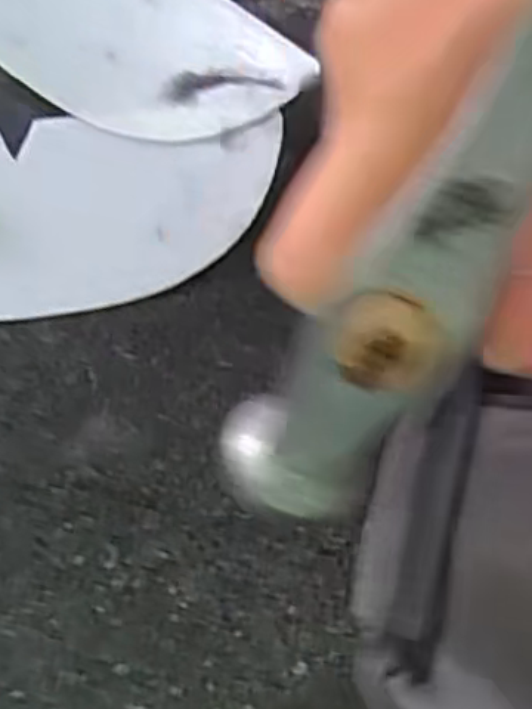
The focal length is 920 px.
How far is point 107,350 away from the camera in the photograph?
27.2 centimetres

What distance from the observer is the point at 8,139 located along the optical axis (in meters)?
0.301

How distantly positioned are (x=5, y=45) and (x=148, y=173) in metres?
0.070

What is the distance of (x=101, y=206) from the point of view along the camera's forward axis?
11.56 inches

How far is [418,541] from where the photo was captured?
0.774 feet

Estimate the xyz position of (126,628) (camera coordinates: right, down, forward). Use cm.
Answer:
(-3.7, 7.2, 23.8)

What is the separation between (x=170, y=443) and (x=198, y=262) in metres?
0.059

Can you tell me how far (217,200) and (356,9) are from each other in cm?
11.8

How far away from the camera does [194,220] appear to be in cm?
29.1

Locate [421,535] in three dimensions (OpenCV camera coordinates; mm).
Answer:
(39, 46, 236)

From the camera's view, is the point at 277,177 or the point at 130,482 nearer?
the point at 130,482

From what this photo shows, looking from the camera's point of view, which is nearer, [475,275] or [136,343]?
[475,275]

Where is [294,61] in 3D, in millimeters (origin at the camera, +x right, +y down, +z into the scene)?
(9, -94, 307)

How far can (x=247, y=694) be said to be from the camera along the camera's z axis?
0.765 ft

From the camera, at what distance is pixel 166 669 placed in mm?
234

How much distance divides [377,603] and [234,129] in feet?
0.508

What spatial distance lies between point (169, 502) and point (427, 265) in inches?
5.22

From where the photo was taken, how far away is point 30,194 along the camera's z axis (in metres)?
0.293

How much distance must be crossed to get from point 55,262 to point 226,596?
0.376 ft

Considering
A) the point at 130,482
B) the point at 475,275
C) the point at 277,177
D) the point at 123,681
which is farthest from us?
the point at 277,177

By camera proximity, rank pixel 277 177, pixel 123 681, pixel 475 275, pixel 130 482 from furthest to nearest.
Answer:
pixel 277 177
pixel 130 482
pixel 123 681
pixel 475 275

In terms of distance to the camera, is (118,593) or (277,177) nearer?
(118,593)

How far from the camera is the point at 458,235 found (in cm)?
14.2
